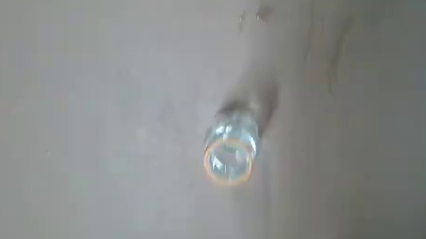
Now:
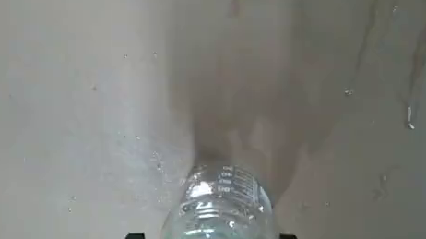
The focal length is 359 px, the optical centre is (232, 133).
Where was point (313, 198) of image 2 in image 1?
[282, 130]
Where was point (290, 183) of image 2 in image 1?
[270, 121]
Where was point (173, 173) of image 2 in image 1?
[206, 116]
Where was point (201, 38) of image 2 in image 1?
[222, 43]
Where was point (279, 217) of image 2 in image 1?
[264, 140]
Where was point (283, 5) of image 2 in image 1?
[265, 26]
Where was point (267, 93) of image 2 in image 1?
[257, 72]
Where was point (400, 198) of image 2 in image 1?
[329, 130]
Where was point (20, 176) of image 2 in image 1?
[121, 118]
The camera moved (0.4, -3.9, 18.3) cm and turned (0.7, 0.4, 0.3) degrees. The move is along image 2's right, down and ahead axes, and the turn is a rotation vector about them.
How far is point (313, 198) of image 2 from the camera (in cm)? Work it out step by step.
Match in image 1: (282, 130)
Lens distortion: small
Corrected for the turn = (282, 130) rotated by (-0.7, -0.4, -0.3) degrees = (279, 134)
Shift in y = 134 - 198 = -64 px
Pixels from centre = 134 - 133 = 1 px
Depth = (focal length * move down - pixels from centre * move ahead) / shift = (359 * (-3.9) - 1 * 18.3) / (-64) = (-1400.1 - 18.3) / (-64) = -1418.4 / (-64) = 22.2 cm
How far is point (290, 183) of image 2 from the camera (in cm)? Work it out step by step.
Match in image 1: (270, 121)
Lens distortion: small
Corrected for the turn = (270, 121) rotated by (-0.7, -0.4, -0.3) degrees = (267, 125)
Shift in y = 125 - 183 = -58 px
Pixels from centre = 125 - 133 = -8 px
Depth = (focal length * move down - pixels from centre * move ahead) / shift = (359 * (-3.9) - (-8) * 18.3) / (-58) = (-1400.1 - (-146.4)) / (-58) = -1253.7 / (-58) = 21.6 cm
